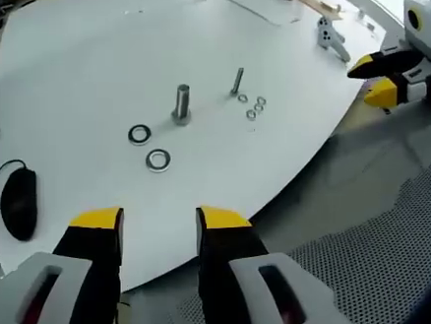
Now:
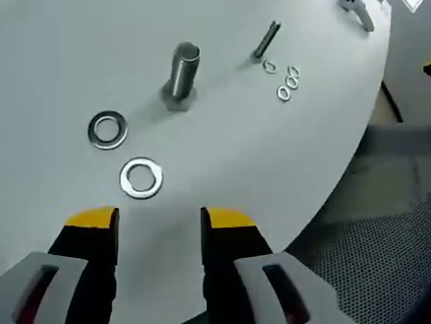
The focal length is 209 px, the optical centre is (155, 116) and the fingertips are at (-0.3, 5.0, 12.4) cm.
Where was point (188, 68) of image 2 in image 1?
[184, 99]
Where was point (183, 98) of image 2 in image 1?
[183, 117]
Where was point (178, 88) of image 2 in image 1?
[180, 112]
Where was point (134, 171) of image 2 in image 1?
[155, 157]
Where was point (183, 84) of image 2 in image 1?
[183, 109]
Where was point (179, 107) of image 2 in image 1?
[181, 122]
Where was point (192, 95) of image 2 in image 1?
[188, 115]
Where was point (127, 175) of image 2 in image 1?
[150, 159]
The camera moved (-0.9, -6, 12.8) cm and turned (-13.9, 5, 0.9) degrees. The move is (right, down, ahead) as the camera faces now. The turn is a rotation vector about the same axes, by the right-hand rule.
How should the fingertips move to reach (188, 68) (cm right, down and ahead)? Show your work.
Same point in image 1: (184, 99)
Lens distortion: small
Corrected for the turn = (184, 99) rotated by (13.9, -5, -0.9) degrees = (166, 46)
Shift in x = 166 − 188 = -22 px
Pixels from centre = 166 − 155 = 11 px
Depth = (focal length × move right − pixels from centre × move ahead) / shift = (209 × (-0.9) − 11 × 12.8) / (-22) = (-188.1 − 140.8) / (-22) = -328.9 / (-22) = 14.9 cm
Right of the camera ≈ 2.4 cm
Down from the camera ≈ -3.6 cm
From the fingertips = (right, down, depth) − fingertips = (2.4, -3.6, 14.9) − (-0.3, 5.0, 12.4) = (2.7, -8.6, 2.5) cm
Between the fingers? no
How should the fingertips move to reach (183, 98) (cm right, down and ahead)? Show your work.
Same point in image 1: (183, 117)
Lens distortion: small
Corrected for the turn = (183, 117) rotated by (13.9, -5, -0.9) degrees = (165, 65)
Shift in y = 65 − 98 = -33 px
Pixels from centre = 65 − 116 = -51 px
Depth = (focal length × move down − pixels from centre × move ahead) / shift = (209 × (-6) − (-51) × 12.8) / (-33) = (-1254 − (-652.8)) / (-33) = -601.2 / (-33) = 18.2 cm
Right of the camera = (x − centre x) × depth / focal length = (183 − 155) × 18.2 / 209 = 2.4 cm
Down from the camera = (y − centre y) × depth / focal length = (98 − 116) × 18.2 / 209 = -1.6 cm
From the fingertips = (right, down, depth) − fingertips = (2.4, -1.6, 18.2) − (-0.3, 5.0, 12.4) = (2.7, -6.6, 5.8) cm
Between the fingers? no
